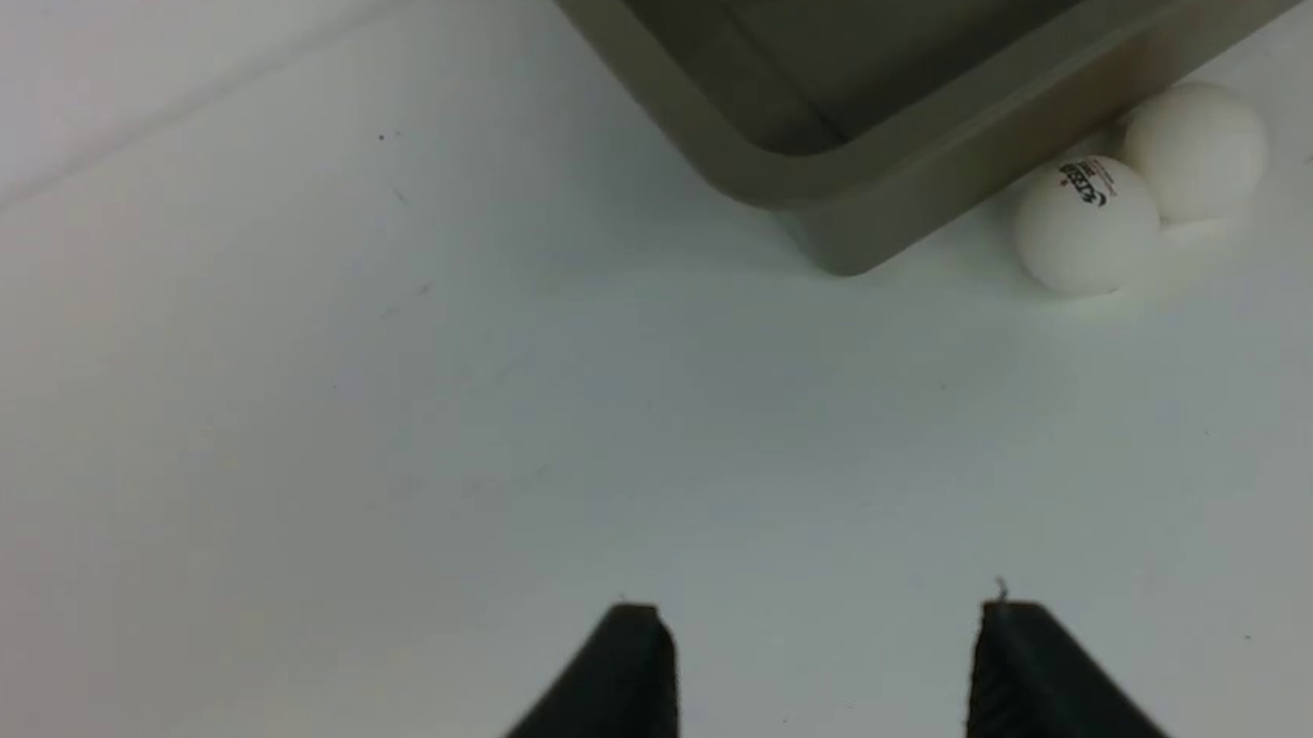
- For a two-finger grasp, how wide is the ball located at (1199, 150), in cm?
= 3.7
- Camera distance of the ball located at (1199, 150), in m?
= 0.395
